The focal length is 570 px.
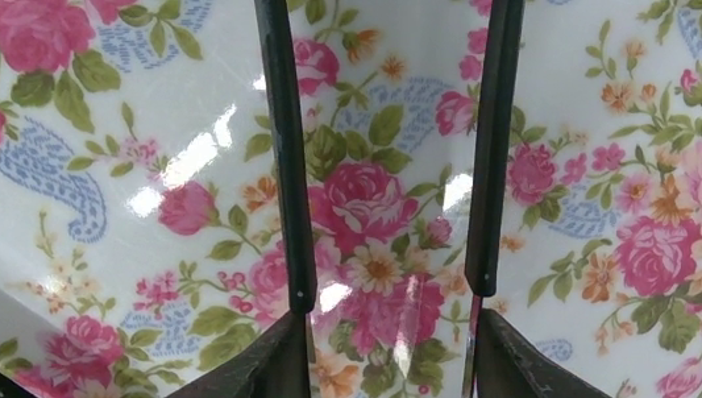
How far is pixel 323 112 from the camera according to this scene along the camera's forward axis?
158 mm

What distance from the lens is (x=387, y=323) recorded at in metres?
0.177

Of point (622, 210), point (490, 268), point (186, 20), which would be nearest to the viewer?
point (490, 268)

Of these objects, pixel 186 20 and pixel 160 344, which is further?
pixel 160 344

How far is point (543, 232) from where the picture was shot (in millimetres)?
171

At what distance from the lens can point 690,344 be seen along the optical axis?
0.187 m

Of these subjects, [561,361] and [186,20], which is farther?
[561,361]

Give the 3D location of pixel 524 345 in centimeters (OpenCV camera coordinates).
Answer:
(3.5, 3.0, 11.1)

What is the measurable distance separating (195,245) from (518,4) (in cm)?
10.7

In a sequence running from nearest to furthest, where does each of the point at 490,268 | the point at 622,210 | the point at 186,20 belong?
1. the point at 490,268
2. the point at 186,20
3. the point at 622,210

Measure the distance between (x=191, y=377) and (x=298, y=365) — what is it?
74mm

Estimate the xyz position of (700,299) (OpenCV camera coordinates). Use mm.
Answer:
(120, 34, 182)

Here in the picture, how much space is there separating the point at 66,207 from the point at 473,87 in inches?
4.57

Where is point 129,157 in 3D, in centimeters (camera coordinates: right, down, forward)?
(-5.8, -1.1, 16.0)

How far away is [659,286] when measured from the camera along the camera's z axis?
17.9cm

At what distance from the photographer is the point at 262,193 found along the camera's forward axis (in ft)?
0.538

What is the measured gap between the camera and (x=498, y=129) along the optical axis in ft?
0.414

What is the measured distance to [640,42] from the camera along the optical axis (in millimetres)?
158

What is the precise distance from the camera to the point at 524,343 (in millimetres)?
112

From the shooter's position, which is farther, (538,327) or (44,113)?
(538,327)

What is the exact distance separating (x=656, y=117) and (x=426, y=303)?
0.294 feet

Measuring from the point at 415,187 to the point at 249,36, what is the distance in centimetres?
6.0

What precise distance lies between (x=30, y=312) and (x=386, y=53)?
0.125 m
